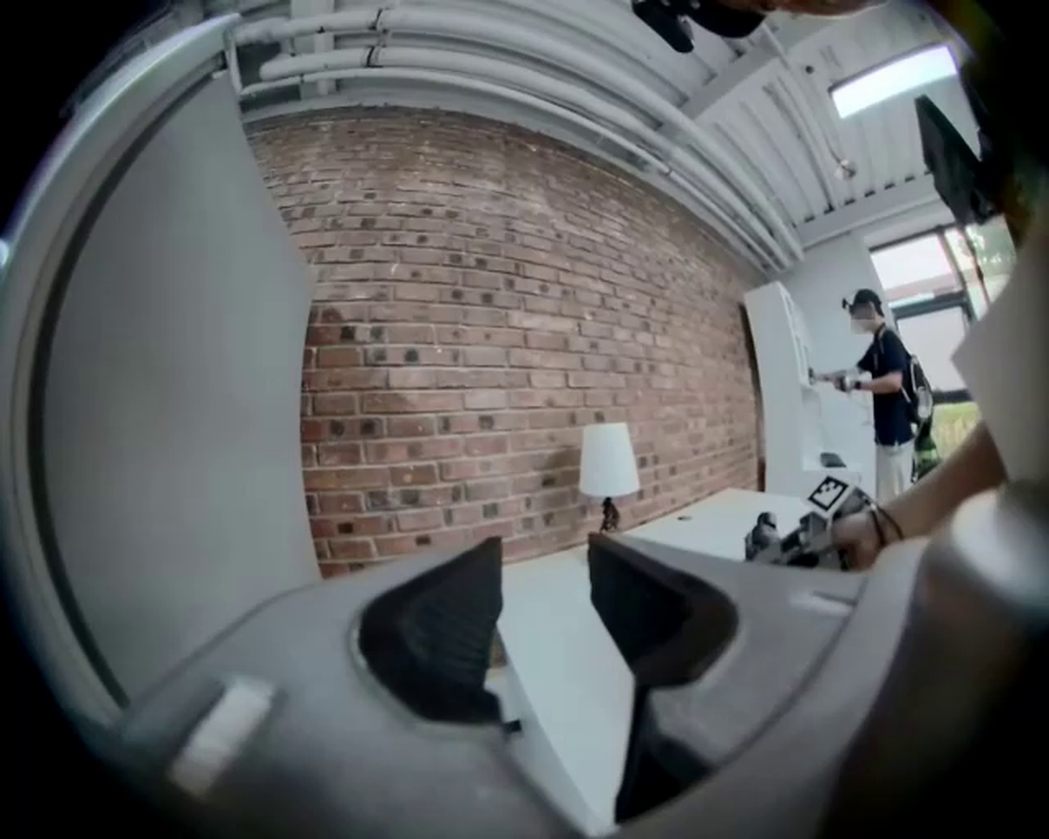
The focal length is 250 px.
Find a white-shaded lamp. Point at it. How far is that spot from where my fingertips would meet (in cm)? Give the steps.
Where the fingertips would meet: at (551, 527), depth ≈ 11.0 cm
White-shaded lamp: at (610, 466), depth ≈ 56.8 cm
Ahead = object depth - fingertip depth = 56.8 - 11.0 = 45.8 cm
Right of the fingertips ≈ 17.3 cm
Down from the fingertips ≈ 7.2 cm
Distance = √(ahead² + right² + down²) = √(45.8² + 17.3² + 7.2²) = 49.5 cm
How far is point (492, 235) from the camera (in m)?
0.67
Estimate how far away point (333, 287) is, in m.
0.49
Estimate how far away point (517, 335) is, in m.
0.68
